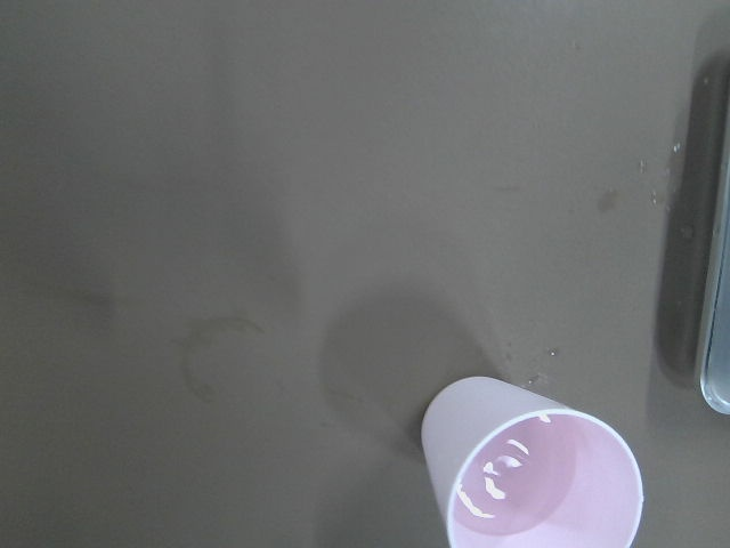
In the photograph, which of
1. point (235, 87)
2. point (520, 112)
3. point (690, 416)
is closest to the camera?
point (235, 87)

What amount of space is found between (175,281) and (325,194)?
8.2 centimetres

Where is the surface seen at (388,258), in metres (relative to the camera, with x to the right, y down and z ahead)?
(0.011, -0.009, 0.264)

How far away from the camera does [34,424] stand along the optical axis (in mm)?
247

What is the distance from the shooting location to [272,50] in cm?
24.8

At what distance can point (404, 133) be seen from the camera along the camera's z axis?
260 mm

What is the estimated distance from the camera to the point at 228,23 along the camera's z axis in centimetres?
24.5

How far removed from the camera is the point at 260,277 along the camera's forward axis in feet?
0.839

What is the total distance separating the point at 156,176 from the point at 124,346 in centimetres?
8.1

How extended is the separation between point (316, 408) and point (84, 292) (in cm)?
12.2

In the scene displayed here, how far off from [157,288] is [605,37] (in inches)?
10.07

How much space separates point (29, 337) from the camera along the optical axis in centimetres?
24.3

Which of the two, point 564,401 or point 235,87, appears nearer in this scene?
point 235,87

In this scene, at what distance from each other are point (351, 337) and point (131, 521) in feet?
0.455

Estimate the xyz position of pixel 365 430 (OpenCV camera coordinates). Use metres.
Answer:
(0.000, 0.078, 0.270)

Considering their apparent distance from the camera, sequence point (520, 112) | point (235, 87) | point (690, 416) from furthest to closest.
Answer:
point (690, 416) → point (520, 112) → point (235, 87)

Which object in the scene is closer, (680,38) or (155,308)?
(155,308)

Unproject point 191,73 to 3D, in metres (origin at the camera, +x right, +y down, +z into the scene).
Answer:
(-0.080, -0.094, 0.244)

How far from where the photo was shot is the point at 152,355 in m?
0.252

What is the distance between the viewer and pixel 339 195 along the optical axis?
25.8 cm

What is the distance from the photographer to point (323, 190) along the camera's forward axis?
25.7cm

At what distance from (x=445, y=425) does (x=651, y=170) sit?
173mm

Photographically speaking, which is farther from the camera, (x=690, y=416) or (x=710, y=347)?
(x=690, y=416)
